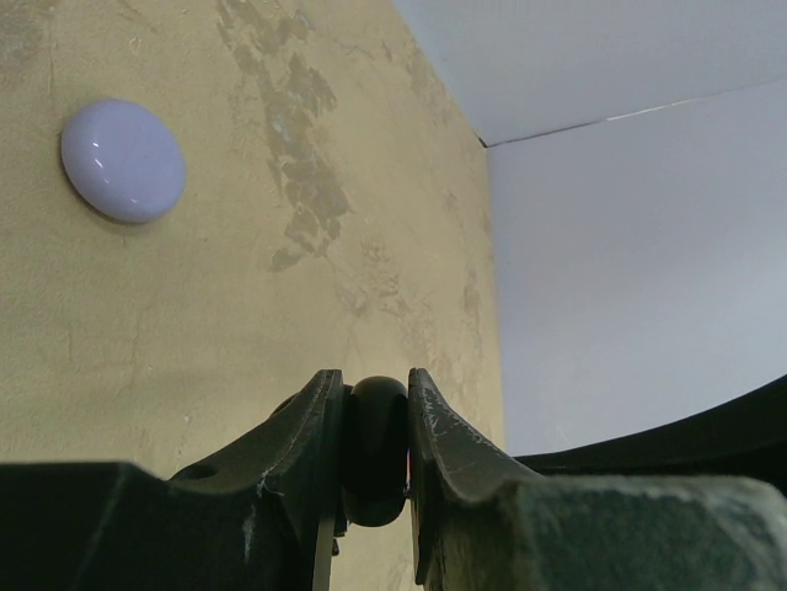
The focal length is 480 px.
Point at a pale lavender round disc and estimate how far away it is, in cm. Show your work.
Position in the image: (124, 160)
Edges: (79, 195), (166, 127)
Size in the image = √((166 − 79)² + (195 − 127)²) = 110 px
Physical size ≈ 4.7 cm
Distance = focal length × physical size / size in the image = 480 × 4.7 / 110 = 20.5 cm
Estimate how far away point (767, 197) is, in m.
0.708
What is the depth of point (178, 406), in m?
0.223
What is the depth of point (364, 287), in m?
0.400
